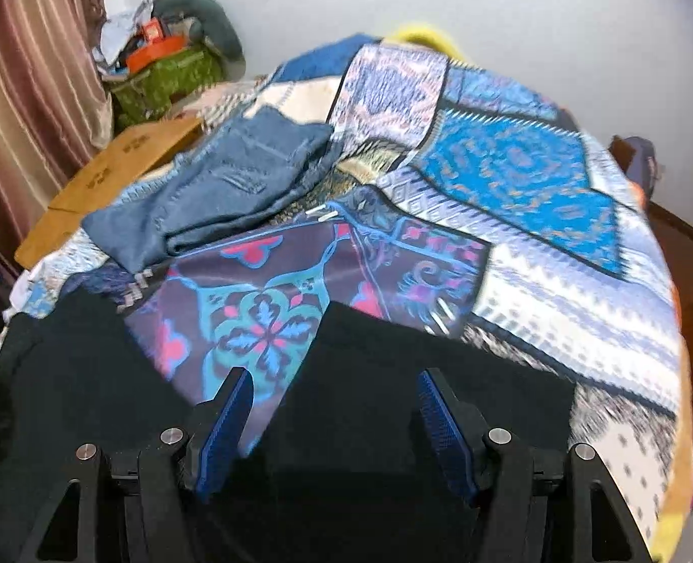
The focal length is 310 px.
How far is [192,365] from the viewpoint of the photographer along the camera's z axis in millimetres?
168

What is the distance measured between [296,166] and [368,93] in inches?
8.34

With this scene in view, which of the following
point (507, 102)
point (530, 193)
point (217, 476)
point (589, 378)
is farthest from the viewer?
point (507, 102)

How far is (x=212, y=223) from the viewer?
25.9 centimetres

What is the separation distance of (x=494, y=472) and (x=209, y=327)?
0.579ft

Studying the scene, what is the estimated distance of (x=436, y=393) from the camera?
93mm

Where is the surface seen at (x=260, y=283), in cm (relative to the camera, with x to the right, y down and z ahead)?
(-5.8, 0.1, 20.5)

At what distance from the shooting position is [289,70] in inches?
21.15

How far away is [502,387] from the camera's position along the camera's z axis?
0.160m

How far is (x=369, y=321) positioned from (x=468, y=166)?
20.7cm

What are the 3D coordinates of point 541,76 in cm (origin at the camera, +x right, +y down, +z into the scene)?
(81.0, -85.8, 89.0)

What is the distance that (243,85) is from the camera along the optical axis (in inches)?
31.44

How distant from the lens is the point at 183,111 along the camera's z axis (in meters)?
0.727

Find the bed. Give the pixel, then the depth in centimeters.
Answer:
(570, 287), 20.4 centimeters

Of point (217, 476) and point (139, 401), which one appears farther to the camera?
point (139, 401)

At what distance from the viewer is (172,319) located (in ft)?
0.597

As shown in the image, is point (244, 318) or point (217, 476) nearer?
point (217, 476)

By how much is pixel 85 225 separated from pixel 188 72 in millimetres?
1260
